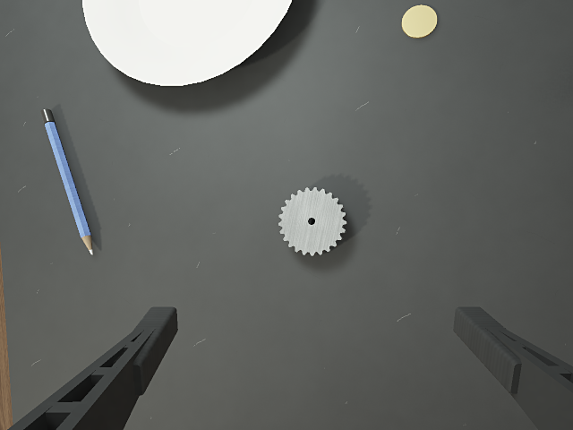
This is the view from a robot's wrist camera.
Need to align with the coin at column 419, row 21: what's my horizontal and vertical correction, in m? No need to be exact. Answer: right by 0.09 m / up by 0.15 m
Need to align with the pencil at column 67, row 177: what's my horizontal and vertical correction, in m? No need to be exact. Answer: left by 0.21 m / up by 0.03 m
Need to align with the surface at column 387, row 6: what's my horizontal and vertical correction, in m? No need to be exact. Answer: right by 0.07 m / up by 0.17 m
